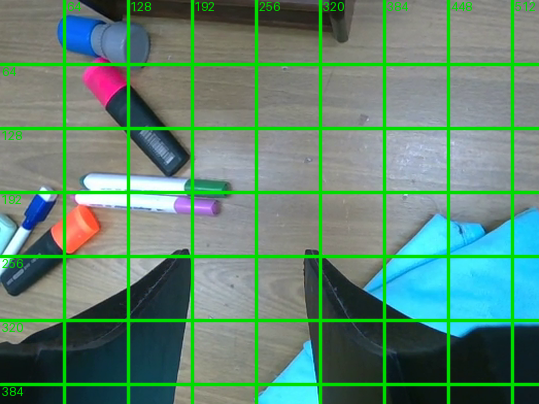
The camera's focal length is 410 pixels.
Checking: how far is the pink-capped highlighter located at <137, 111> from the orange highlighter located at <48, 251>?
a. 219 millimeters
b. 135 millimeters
b
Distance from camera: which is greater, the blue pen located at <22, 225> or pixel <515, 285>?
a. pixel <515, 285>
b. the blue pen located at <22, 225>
b
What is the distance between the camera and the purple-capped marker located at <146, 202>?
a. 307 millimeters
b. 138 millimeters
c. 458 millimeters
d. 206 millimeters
a
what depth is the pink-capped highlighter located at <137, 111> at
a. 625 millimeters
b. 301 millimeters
b
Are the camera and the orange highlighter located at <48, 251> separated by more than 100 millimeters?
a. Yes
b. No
a
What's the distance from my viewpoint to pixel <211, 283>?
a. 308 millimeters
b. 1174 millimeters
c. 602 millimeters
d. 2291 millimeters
a
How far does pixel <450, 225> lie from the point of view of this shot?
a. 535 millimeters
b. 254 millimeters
b
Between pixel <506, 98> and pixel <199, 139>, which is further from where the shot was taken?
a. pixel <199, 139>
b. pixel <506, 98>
a
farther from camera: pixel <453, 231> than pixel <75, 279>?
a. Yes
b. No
b
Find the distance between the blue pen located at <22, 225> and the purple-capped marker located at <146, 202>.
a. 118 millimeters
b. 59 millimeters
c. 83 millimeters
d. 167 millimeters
a
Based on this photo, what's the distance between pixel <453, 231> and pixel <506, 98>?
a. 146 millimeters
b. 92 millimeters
b
